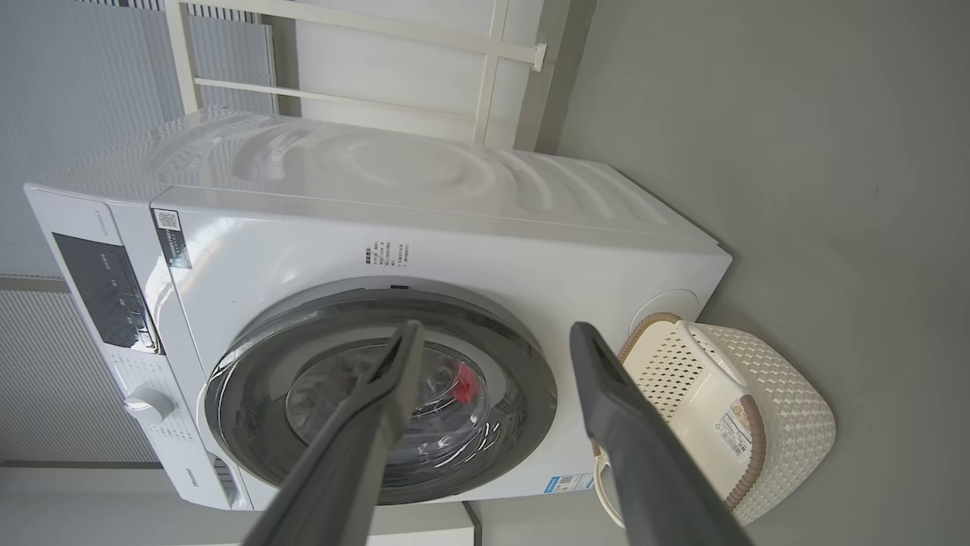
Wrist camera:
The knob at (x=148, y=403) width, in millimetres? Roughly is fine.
52 millimeters.
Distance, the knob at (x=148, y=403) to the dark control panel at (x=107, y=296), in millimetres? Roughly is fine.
161 millimeters.
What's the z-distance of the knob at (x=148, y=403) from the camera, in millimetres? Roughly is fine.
465 millimeters.
